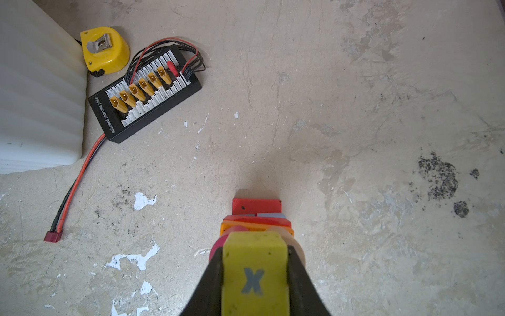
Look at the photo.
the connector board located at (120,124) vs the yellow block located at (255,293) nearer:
yellow block
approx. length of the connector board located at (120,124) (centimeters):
12.4
